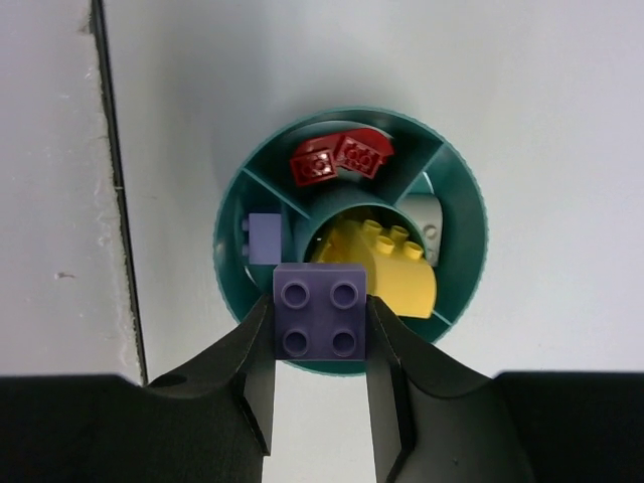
**Question:** Is pixel (528, 33) or pixel (349, 451) the nearer one?
**Answer:** pixel (528, 33)

**Question:** If I'm looking through this camera, how far away is pixel (204, 273) (mm)? Number only.
**Answer:** 297

**Question:** I'd like to know the distance between pixel (99, 236) and pixel (535, 291). Measure in mm. Number only.
**Answer:** 349

**Question:** distance camera pixel (535, 291)
Measure in mm. Number only.
**Answer:** 338

